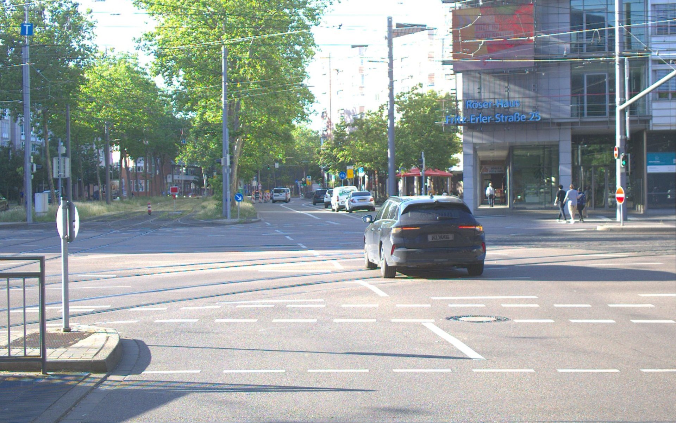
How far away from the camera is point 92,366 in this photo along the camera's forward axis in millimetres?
10143

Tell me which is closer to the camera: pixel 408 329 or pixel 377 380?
pixel 377 380

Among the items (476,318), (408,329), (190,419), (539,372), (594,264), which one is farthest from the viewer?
(594,264)

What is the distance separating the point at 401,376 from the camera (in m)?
10.1

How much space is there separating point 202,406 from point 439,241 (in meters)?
11.4

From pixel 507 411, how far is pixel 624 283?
37.6 ft

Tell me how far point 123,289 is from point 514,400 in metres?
11.5

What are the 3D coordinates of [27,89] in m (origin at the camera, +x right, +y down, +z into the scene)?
(-17.80, -6.75, 69.75)

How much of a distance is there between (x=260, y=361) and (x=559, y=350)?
9.71 feet

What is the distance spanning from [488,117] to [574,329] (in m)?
49.9

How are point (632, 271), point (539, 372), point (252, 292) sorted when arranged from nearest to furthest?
1. point (539, 372)
2. point (252, 292)
3. point (632, 271)

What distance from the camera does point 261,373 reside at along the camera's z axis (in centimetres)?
1024

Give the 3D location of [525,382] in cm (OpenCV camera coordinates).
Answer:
(154, 140, 975)

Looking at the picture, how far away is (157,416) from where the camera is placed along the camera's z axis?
8.31 metres

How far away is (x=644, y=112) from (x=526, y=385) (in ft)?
178

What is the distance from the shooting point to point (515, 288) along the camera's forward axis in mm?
18618

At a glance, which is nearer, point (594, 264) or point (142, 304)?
point (142, 304)

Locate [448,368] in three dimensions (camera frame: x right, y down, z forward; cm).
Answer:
(98, 139, 1048)

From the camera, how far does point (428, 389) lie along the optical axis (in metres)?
9.36

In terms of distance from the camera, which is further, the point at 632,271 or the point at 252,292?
the point at 632,271

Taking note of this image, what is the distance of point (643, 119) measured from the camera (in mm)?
61771

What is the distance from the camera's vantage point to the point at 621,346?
12.1 meters

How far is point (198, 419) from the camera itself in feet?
27.1
